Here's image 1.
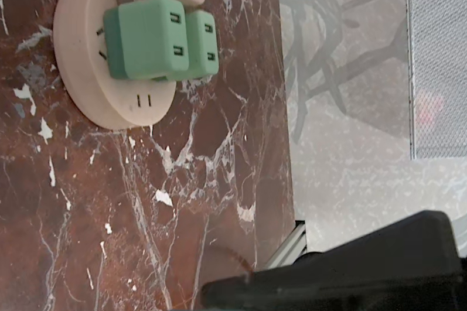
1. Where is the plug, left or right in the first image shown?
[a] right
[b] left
[b]
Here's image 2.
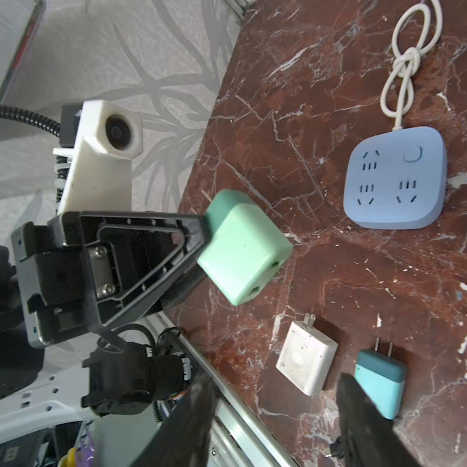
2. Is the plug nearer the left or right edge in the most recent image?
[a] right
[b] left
[a]
